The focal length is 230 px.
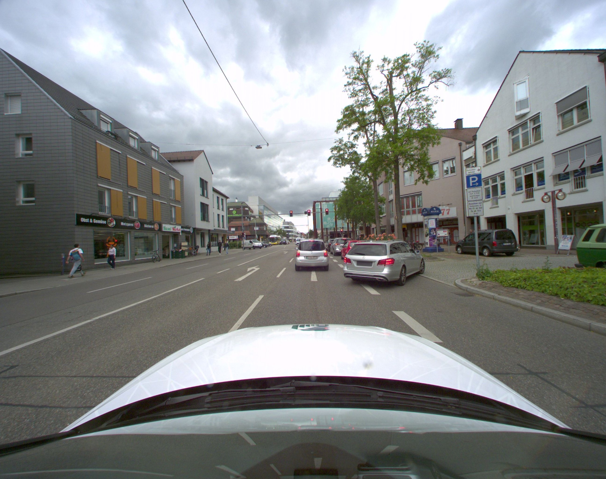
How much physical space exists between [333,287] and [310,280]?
1.38 meters

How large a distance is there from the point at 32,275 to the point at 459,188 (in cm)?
3772

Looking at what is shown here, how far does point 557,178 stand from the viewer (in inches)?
634

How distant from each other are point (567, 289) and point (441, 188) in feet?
90.8

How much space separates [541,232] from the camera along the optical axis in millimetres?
22767

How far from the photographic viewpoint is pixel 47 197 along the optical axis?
13.3 m

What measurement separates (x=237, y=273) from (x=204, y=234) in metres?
28.5

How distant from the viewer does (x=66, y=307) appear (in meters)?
5.53

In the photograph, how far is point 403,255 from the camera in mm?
7796

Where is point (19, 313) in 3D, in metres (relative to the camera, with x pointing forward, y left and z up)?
(5.08, 6.45, -1.67)

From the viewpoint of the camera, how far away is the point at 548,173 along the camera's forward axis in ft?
54.2

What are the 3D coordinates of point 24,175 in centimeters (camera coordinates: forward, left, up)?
(1326, 1652, 362)

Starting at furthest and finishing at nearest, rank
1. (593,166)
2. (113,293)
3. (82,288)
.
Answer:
(593,166) → (82,288) → (113,293)

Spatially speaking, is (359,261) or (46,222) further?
(46,222)

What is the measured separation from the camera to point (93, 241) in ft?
47.2

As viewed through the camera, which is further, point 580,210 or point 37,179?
point 580,210

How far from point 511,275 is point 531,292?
33.2 inches

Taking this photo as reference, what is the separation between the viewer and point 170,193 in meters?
23.1

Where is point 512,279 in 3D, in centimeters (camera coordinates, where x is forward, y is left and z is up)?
(589, -533, -106)

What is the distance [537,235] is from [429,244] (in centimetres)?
970

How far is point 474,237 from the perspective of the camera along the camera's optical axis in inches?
663

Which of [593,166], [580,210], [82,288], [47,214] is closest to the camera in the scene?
[82,288]
